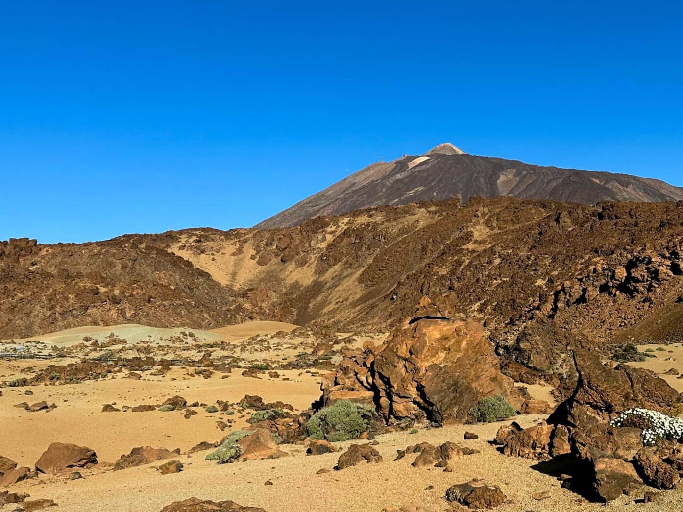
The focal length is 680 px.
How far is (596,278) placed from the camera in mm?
44456

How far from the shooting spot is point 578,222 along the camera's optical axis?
55.5 metres

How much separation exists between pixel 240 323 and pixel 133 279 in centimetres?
1279

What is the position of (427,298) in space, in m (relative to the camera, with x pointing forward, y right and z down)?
(21.35, 2.75, 1.37)

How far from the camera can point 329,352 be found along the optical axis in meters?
41.8

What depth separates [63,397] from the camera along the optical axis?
28293 millimetres

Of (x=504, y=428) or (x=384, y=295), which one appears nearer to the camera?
(x=504, y=428)

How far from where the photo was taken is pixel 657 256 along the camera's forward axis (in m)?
42.7

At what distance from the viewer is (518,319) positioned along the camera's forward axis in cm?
4512

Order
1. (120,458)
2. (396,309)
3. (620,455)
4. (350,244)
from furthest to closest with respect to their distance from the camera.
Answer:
(350,244), (396,309), (120,458), (620,455)

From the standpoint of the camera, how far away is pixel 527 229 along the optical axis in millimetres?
60074

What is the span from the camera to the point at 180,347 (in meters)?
49.2

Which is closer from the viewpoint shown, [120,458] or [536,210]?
[120,458]

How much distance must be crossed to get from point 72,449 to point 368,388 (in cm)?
764

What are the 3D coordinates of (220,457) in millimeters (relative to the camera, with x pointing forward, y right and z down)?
(15850, -2756, 4685)

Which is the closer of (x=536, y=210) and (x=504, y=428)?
(x=504, y=428)

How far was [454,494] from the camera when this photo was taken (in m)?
10.6

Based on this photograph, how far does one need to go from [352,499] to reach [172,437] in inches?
432

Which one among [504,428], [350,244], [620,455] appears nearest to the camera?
[620,455]

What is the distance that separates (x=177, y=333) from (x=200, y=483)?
41733 mm

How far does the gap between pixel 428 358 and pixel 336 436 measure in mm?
3253

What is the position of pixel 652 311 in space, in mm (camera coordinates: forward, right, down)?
(39877, 19239, 3361)

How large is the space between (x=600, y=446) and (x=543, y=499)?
179 centimetres
